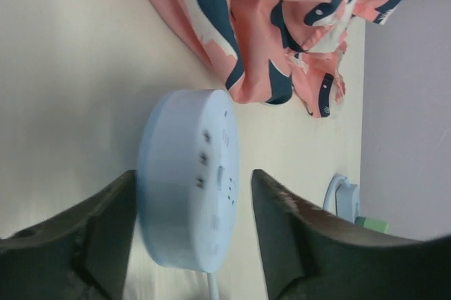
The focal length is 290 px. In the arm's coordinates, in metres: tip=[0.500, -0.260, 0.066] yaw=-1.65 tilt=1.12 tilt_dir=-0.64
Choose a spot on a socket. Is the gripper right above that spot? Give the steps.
Socket: at (192, 185)
Spot straight below the gripper: (195, 175)
Offset right in the picture ≈ -0.017 m
Offset up in the picture ≈ -0.001 m
Picture right, in the arm's axes = (cos(yaw), sin(yaw)) = (cos(-1.65), sin(-1.65)) = (-0.079, -0.997)
Picture up, in the arm's axes = (-sin(yaw), cos(yaw)) = (0.997, -0.079)
Move = offset right * picture right + offset up * picture up = -0.017 * (-0.079, -0.997) + (-0.001) * (0.997, -0.079) = (0.000, 0.017) m
New position = tip + move = (0.500, -0.260) + (0.000, 0.017) = (0.500, -0.243) m
Length of the move = sqrt(0.000^2 + 0.017^2) = 0.017 m
Lined up (within 0.02 m)? 0.017 < 0.02, so yes
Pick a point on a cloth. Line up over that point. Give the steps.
Cloth: at (273, 37)
Spot straight below the gripper: (195, 175)
Offset right in the picture ≈ 0.072 m
Offset up in the picture ≈ 0.087 m
Picture right, in the arm's axes = (cos(yaw), sin(yaw)) = (cos(-1.65), sin(-1.65)) = (-0.079, -0.997)
Picture up, in the arm's axes = (-sin(yaw), cos(yaw)) = (0.997, -0.079)
Move = offset right * picture right + offset up * picture up = 0.072 * (-0.079, -0.997) + 0.087 * (0.997, -0.079) = (0.081, -0.079) m
New position = tip + move = (0.500, -0.260) + (0.081, -0.079) = (0.581, -0.339) m
Length of the move = sqrt(0.081^2 + (-0.079)^2) = 0.113 m
Already lined up (within 0.02 m)? 0.113 >= 0.02, so no
